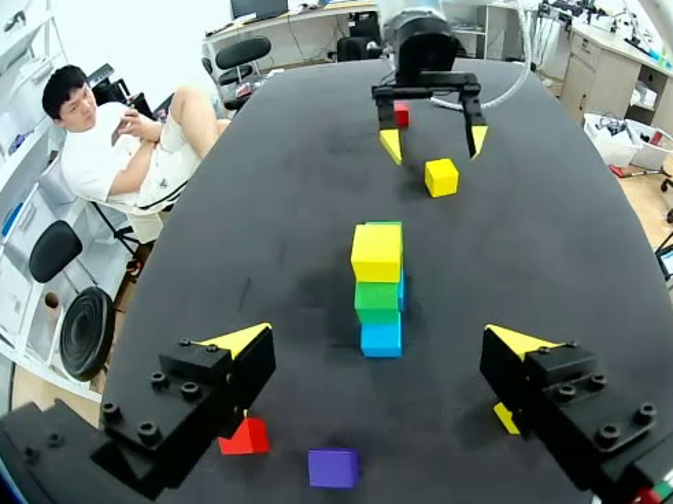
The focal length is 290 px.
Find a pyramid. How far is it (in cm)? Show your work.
Location: (380, 293)
Edge pixels: (354, 289), (403, 289)
Span in pixels = 403 - 354 = 49 px
Physical span ~ 3.5 cm
Distance = focal length * physical span / span in pixels = 290 * 3.5 / 49 = 20.7 cm
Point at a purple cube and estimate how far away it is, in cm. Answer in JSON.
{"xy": [332, 469], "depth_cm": 14.4}
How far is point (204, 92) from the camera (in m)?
0.924
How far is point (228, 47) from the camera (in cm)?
120.4
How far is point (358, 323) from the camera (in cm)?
24.7
